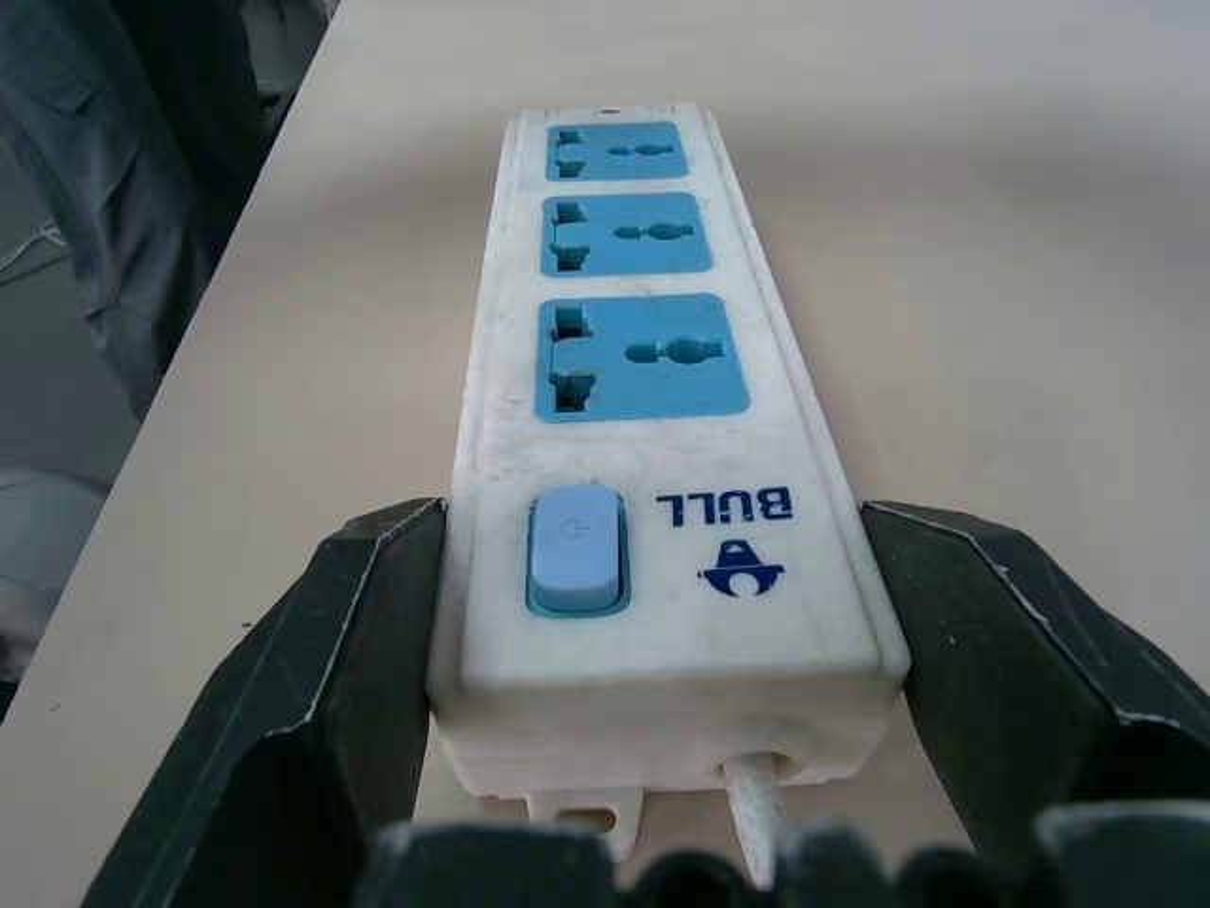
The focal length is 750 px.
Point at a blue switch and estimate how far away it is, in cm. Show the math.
Position in the image: (577, 521)
Endpoints: (530, 551), (624, 551)
Span in pixels = 624 − 530 = 94 px
True span ≈ 1.1 cm
Depth = focal length × true span ÷ span in pixels = 750 × 1.1 ÷ 94 = 8.8 cm
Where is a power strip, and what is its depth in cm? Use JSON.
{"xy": [666, 606], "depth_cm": 8.5}
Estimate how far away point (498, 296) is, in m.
0.133
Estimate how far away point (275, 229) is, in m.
0.232
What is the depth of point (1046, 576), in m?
0.070
